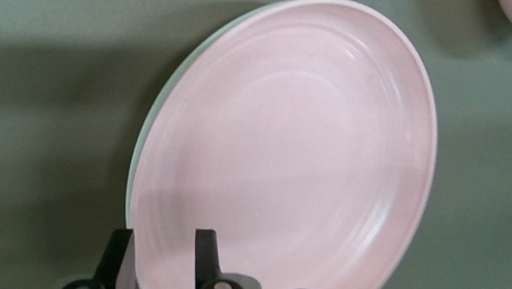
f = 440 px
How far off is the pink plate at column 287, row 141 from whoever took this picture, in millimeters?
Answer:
252 millimeters
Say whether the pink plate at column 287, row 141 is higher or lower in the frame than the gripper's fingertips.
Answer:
higher
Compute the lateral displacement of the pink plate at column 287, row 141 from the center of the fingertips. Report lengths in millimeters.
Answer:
65 millimeters to the right
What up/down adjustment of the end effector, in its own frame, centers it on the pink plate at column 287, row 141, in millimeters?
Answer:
25 millimeters up
